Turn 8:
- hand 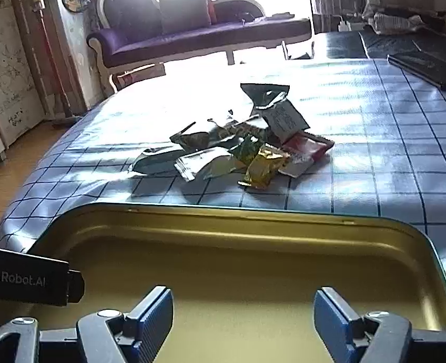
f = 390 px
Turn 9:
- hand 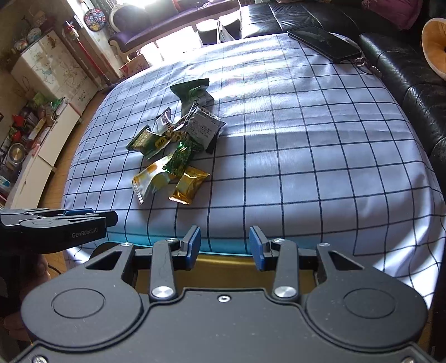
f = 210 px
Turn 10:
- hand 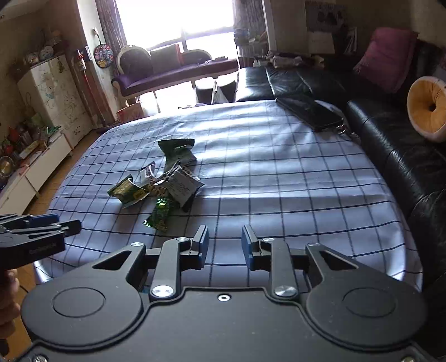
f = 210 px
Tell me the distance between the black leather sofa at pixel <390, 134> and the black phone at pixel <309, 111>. 64.9cm
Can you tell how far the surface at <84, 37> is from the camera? 165.5cm
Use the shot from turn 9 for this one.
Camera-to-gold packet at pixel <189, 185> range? 24.3cm
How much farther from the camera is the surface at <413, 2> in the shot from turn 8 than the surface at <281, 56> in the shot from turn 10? 32.7cm
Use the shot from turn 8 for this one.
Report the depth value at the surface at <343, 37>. 204.7cm
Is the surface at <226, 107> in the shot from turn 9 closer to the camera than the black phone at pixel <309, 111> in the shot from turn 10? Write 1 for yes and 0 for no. 1
